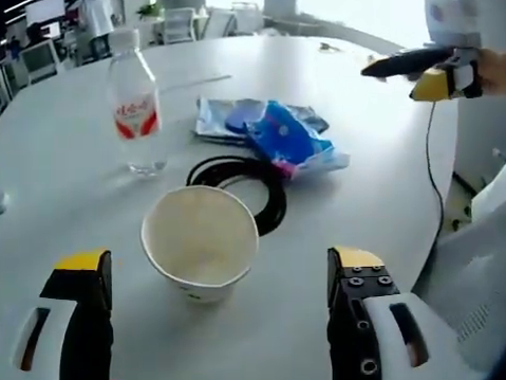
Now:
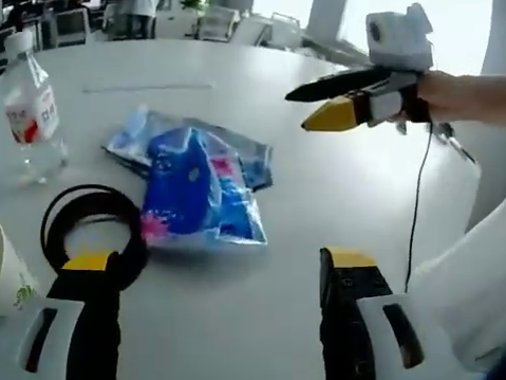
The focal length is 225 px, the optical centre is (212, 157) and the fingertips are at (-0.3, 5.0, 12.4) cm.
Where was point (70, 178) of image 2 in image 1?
[176, 164]
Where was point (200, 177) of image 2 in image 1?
[290, 129]
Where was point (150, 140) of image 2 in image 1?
[224, 120]
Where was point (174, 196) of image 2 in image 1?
[277, 147]
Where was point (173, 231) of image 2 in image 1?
[298, 163]
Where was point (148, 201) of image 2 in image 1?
[267, 154]
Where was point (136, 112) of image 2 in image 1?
[201, 103]
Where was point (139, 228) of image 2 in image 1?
[277, 171]
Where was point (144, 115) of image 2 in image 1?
[206, 104]
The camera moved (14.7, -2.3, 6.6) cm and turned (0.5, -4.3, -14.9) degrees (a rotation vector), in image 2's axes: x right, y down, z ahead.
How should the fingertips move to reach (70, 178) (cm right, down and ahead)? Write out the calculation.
Match in image 1: (176, 164)
Lens distortion: too large to triangulate
Depth by eye ≈ 23.6 cm
Right of the camera ≈ -17.5 cm
Down from the camera ≈ 2.6 cm
Offset = (right, down, depth) - fingertips = (-17.5, 2.6, 23.6) - (-0.3, 5.0, 12.4) = (-17.2, -2.4, 11.2) cm
Is that point where the fingertips would close? no
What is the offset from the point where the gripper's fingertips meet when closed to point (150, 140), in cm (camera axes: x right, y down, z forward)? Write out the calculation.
Match in image 1: (224, 120)
Lens distortion: small
Without the rotation = (224, 120) rotated by (-0.5, 4.3, 14.9) degrees = (250, 128)
Disparity in x = 250 - 150 = 100 px
Pixels from centre = 250 - 212 = 38 px
Depth = (focal length × move right - pixels from centre × move ahead) / disparity = (225 × 14.7 - 38 × 6.6) / 100 = (3307.5 - 250.8) / 100 = 3056.7 / 100 = 30.6 cm
Right of the camera ≈ -8.6 cm
Down from the camera ≈ -2.3 cm
Offset = (right, down, depth) - fingertips = (-8.6, -2.3, 30.6) - (-0.3, 5.0, 12.4) = (-8.3, -7.3, 18.2) cm
Is that point where the fingertips would close? no
